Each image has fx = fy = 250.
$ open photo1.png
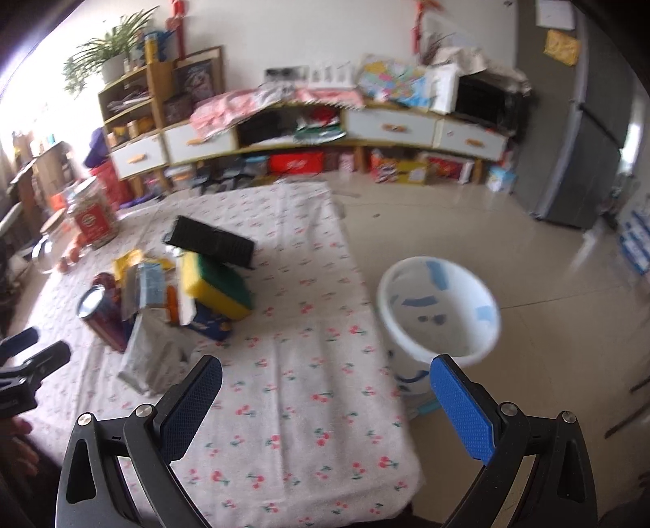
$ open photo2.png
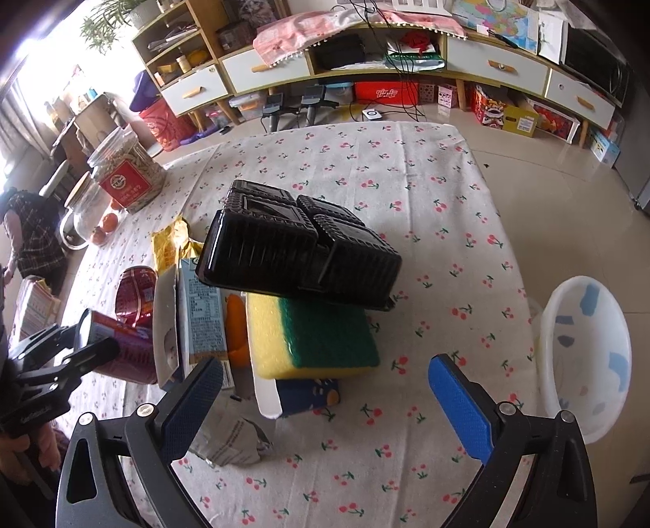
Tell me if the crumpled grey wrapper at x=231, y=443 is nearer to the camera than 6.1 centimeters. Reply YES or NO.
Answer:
NO
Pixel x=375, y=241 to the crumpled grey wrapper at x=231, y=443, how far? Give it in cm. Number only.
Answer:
16.7
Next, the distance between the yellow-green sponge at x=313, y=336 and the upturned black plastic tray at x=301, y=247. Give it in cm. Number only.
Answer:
4.4
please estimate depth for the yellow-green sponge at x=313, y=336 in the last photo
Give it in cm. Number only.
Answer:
12.2
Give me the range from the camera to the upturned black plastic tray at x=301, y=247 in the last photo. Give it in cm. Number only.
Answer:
11.4
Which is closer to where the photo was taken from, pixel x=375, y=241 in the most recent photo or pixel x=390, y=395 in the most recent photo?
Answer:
pixel x=375, y=241 in the most recent photo
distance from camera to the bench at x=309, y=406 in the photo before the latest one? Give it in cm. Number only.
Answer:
22.2
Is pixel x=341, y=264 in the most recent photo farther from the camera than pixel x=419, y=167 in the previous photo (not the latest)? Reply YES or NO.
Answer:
NO
